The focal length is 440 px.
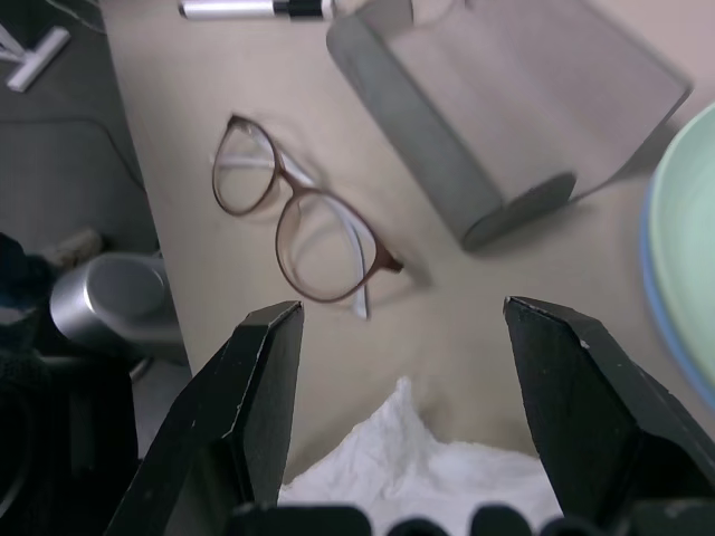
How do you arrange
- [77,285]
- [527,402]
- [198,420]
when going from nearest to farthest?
[198,420] < [527,402] < [77,285]

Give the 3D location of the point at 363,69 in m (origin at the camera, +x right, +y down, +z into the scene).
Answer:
(0.005, -0.096, 0.212)

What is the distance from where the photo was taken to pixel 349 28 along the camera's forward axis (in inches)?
8.83

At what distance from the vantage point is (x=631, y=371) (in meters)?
0.068

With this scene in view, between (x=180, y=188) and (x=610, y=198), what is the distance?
0.683ft

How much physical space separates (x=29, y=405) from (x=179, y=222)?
0.171 meters

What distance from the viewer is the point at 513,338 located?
10.2 centimetres

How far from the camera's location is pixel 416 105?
0.194m

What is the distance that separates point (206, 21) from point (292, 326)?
0.254 meters

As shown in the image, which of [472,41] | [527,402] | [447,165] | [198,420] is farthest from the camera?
[472,41]

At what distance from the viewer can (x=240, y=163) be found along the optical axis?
0.225 m

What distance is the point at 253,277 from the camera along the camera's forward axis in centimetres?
19.9

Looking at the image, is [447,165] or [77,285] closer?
[447,165]

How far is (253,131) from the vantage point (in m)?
0.233

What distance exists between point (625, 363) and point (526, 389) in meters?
0.024

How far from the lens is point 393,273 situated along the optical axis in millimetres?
200

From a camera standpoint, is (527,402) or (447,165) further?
(447,165)

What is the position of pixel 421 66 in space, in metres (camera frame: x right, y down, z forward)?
(0.041, -0.119, 0.258)

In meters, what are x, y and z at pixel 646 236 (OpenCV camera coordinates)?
(0.113, -0.012, 0.168)

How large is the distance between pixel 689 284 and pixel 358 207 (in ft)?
0.461

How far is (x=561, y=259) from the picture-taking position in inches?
7.68

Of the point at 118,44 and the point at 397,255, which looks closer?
the point at 397,255

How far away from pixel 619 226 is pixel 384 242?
0.348 feet
